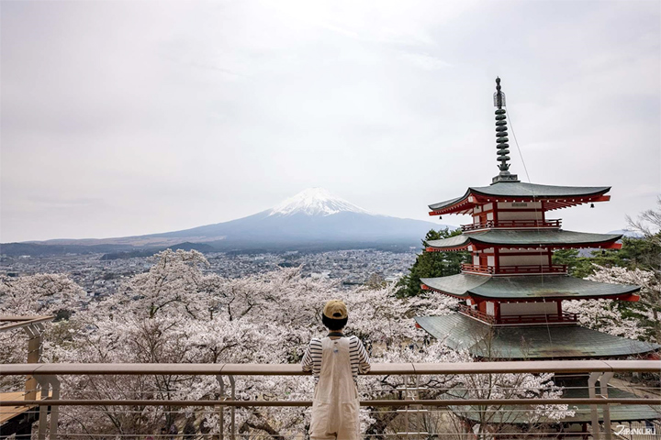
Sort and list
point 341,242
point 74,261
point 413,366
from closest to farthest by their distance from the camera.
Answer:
point 413,366 → point 74,261 → point 341,242

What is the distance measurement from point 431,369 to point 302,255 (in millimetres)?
29153

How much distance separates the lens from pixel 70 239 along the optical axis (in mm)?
31062

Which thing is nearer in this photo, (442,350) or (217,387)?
(217,387)

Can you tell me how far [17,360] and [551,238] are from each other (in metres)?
14.3

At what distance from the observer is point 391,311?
45.6 feet

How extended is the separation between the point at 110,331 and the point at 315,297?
21.8 feet

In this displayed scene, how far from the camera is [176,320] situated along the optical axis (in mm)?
9414

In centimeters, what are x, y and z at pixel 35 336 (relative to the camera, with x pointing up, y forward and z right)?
(-176, 524, -445)

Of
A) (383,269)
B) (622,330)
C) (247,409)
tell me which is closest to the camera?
(247,409)

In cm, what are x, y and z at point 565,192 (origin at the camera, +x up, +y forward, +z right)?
(69, 859, 579)

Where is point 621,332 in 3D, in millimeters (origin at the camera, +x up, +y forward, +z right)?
(-4119, 12734, 10676)

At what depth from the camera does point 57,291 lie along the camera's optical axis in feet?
46.6

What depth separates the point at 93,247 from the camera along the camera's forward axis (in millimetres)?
30281

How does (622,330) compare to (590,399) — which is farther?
(622,330)

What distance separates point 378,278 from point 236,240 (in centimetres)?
3143

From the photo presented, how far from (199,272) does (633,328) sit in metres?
17.1

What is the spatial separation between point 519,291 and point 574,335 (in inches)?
59.0

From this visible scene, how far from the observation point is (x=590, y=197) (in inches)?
331

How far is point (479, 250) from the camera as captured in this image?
9016mm

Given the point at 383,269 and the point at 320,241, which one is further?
the point at 320,241

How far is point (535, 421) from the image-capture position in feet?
17.8

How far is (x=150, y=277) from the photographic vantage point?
47.0 ft
